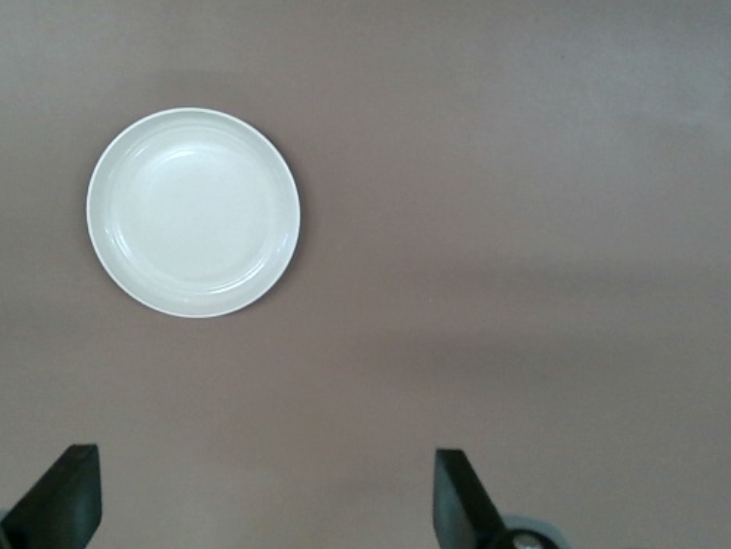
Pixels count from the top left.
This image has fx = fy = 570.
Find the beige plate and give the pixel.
<193, 212>
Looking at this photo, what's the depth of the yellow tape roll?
not found
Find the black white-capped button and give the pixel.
not found
